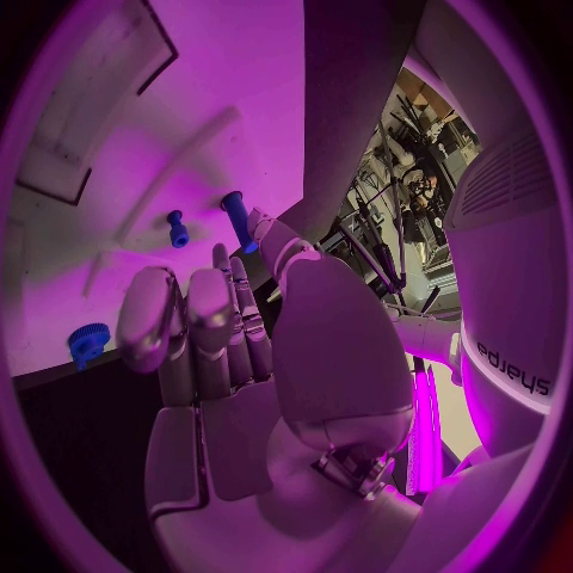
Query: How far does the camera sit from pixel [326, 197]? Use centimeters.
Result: 29.3 centimeters
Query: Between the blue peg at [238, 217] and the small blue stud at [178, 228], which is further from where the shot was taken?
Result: the blue peg
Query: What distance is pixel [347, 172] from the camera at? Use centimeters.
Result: 24.6 centimeters
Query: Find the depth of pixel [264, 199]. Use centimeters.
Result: 17.1 centimeters
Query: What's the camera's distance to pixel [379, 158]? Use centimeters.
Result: 201.2 centimeters
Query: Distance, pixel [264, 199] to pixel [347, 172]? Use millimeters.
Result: 176 millimeters
